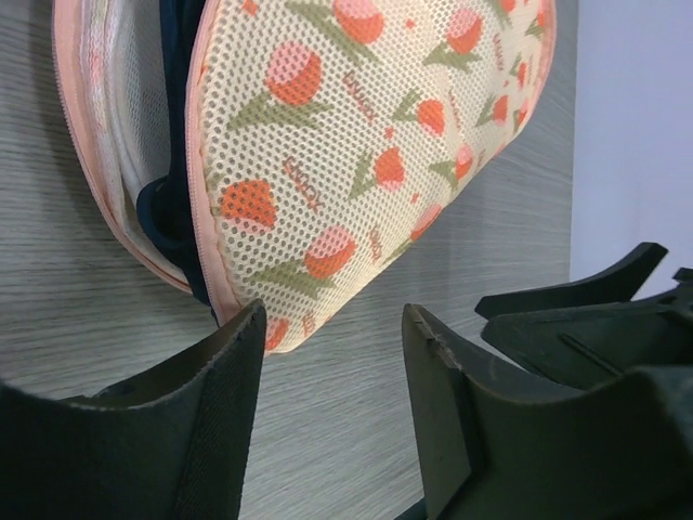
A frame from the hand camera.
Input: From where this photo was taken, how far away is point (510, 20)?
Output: 25 cm
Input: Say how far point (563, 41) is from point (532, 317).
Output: 50 cm
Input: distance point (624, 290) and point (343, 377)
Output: 19 cm
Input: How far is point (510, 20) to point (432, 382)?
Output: 24 cm
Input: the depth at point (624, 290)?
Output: 27 cm
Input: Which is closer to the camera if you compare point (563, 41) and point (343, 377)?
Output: point (343, 377)
